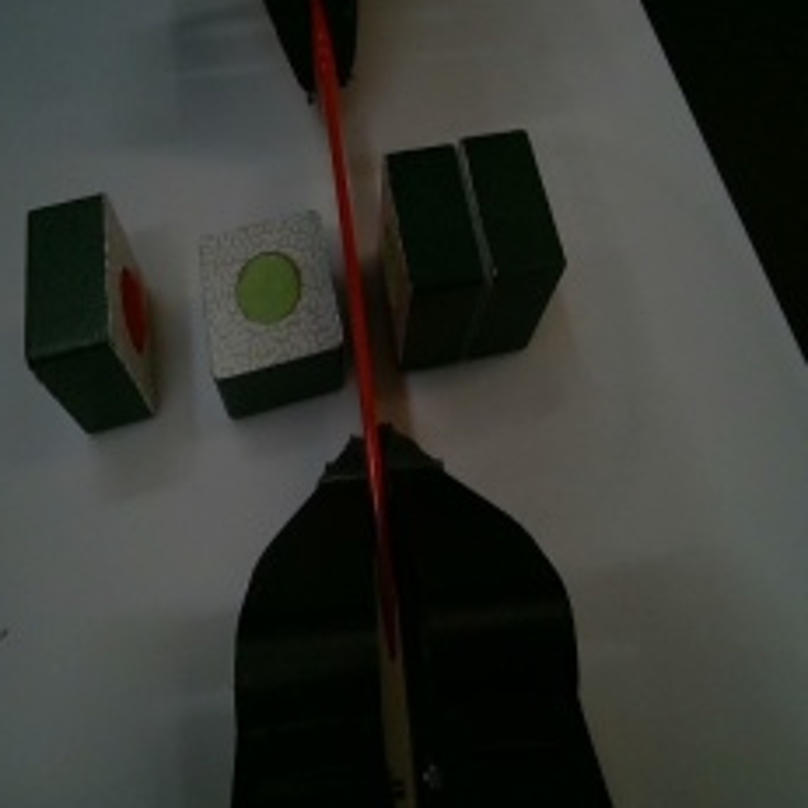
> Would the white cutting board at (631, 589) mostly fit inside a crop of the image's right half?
Yes
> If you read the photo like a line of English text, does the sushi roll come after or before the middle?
Before
